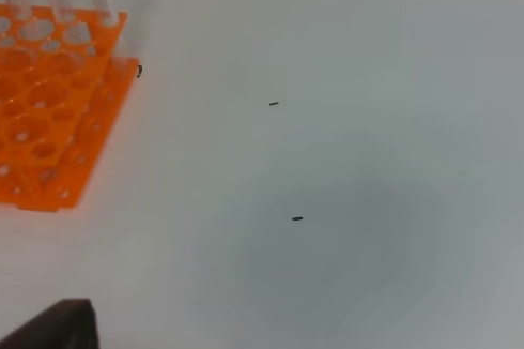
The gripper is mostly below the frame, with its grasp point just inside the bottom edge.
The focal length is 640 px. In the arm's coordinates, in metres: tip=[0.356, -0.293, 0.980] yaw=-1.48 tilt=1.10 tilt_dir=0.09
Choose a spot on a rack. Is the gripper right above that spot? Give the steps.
Rack: pixel (32, 102)
Where the gripper would land: below the picture
Gap right in the picture ≈ -0.211 m
Gap up in the picture ≈ 0.297 m
Picture right, in the arm's axes = (cos(yaw), sin(yaw)) = (cos(-1.48), sin(-1.48)) = (0.091, -0.996)
Picture up, in the arm's axes = (-sin(yaw), cos(yaw)) = (0.996, 0.091)
Move = gap right · picture right + gap up · picture up = -0.211 · (0.091, -0.996) + 0.297 · (0.996, 0.091) = (0.277, 0.237) m
New position = tip + move = (0.356, -0.293) + (0.277, 0.237) = (0.633, -0.056) m
Length of the move = √(0.277² + 0.237²) = 0.365 m
Lined up (within 0.02 m)? 0.365 ≥ 0.02, so no
